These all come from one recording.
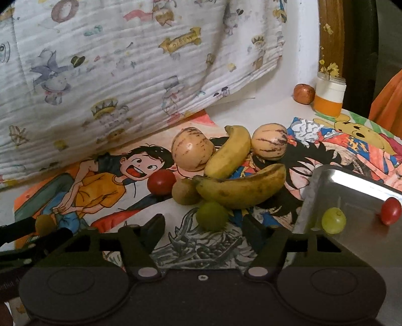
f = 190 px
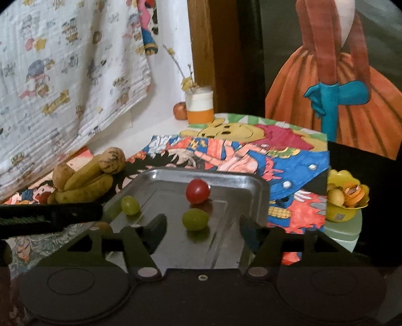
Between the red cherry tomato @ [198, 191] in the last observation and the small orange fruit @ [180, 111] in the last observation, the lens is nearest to the red cherry tomato.
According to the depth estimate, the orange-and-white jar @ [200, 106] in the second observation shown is 0.495 m from the camera.
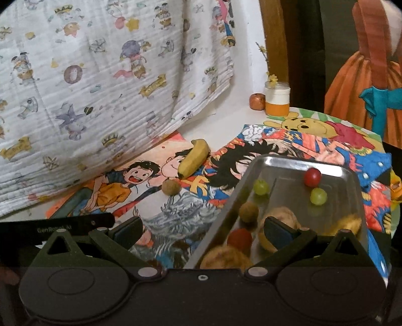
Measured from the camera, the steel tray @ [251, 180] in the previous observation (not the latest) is 0.250 m away.
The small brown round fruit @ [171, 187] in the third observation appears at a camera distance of 0.298 m.
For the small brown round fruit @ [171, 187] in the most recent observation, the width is 0.031 m.
